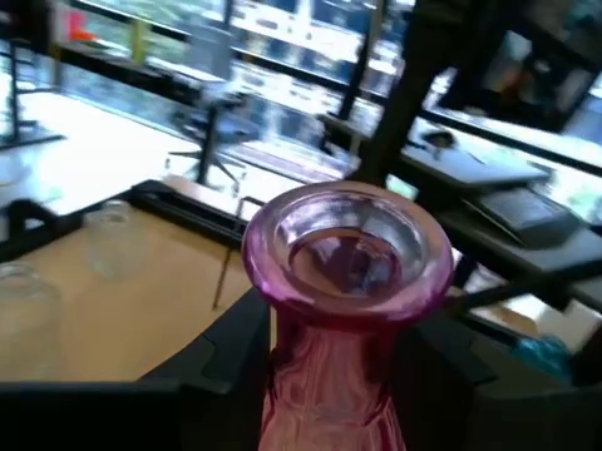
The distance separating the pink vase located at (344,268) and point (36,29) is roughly 245.4 centimetres.
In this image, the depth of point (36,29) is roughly 192.4 centimetres.
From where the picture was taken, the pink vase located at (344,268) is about 8.2 centimetres away.
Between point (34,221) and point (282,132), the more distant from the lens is point (282,132).
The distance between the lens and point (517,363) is 6.6 centimetres.
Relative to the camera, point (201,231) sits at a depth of 65.6 centimetres.
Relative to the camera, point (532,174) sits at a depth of 117.5 centimetres.
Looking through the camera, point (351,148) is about 102.5 centimetres away.
